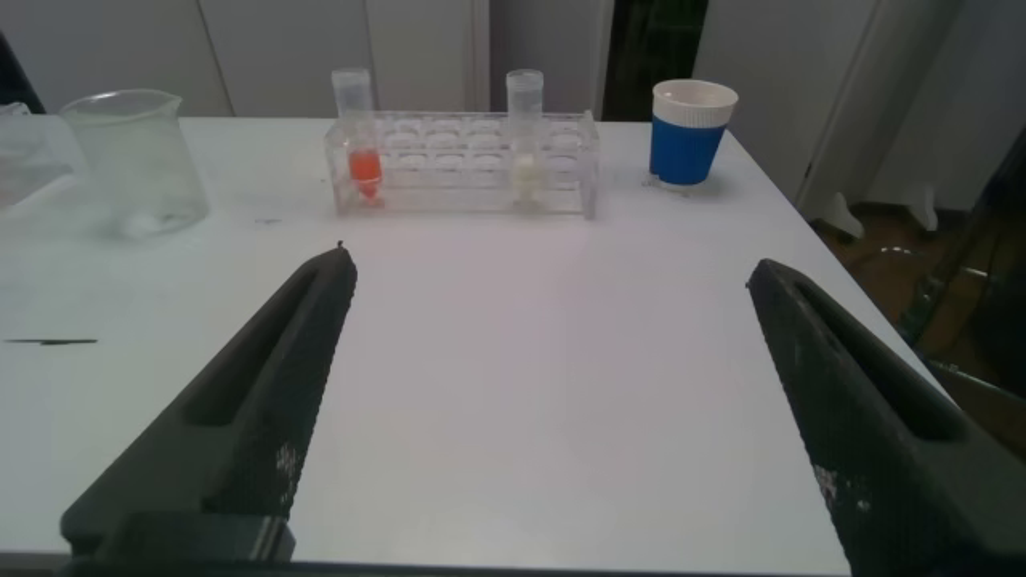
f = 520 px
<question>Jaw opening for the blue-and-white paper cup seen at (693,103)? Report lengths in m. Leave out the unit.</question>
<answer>0.063</answer>
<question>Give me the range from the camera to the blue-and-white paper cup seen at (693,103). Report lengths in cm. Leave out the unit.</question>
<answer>51.3</answer>
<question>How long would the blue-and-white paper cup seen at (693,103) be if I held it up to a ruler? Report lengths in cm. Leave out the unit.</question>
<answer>10.2</answer>
